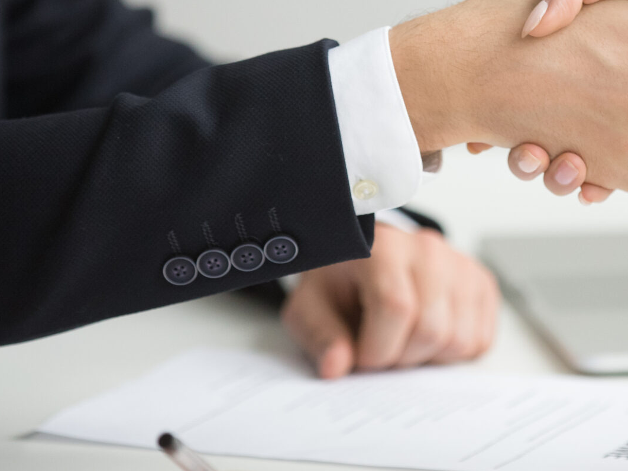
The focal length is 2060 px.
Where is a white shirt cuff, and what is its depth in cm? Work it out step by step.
Position in the image: (373, 124)
Endpoints: (359, 36), (388, 207)
Apparent size = √((388 - 359)² + (207 - 36)²) = 173 px
Actual size ≈ 7.6 cm
Distance = focal length × actual size / apparent size = 2060 × 7.6 / 173 = 90.5 cm
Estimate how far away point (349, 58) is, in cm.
91.1
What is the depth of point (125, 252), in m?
0.89
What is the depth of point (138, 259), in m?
0.89
